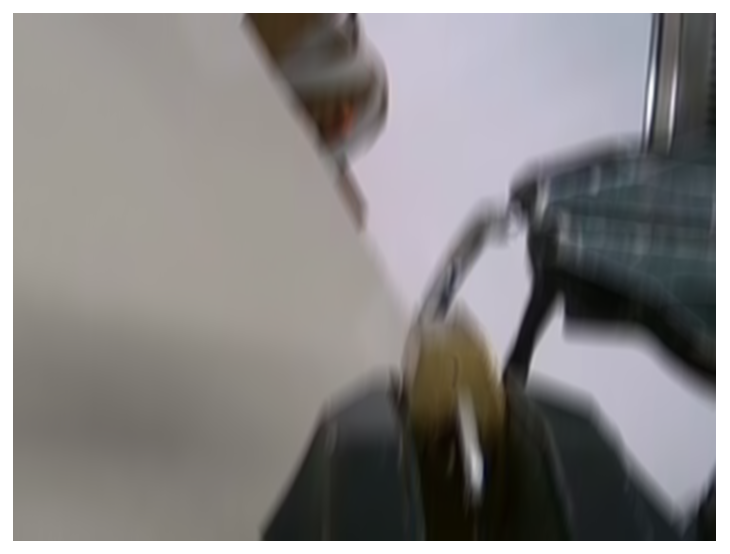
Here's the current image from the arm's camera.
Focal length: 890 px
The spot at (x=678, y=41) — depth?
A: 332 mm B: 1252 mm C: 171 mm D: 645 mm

C

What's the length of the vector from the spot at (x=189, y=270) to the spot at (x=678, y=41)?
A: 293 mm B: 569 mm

A

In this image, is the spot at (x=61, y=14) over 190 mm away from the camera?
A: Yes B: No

A

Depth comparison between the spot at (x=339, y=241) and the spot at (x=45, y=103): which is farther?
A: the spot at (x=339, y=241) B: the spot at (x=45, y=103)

A

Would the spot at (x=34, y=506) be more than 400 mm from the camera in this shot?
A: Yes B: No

B

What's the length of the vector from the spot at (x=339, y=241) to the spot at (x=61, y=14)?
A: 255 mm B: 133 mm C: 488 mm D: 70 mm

A

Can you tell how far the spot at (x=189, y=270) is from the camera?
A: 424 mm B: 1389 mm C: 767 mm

A

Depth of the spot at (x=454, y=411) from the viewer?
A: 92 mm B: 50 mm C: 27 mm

A

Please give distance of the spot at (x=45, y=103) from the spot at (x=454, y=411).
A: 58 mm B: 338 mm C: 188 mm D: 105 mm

B

